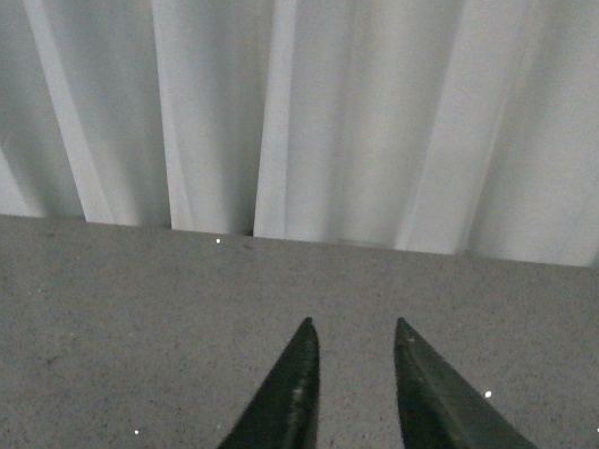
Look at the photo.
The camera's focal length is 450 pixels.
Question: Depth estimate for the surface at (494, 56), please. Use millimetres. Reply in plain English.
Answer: It's about 481 millimetres away.

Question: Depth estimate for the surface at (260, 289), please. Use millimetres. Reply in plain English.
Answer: It's about 565 millimetres away.

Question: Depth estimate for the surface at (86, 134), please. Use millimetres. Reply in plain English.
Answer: It's about 575 millimetres away.

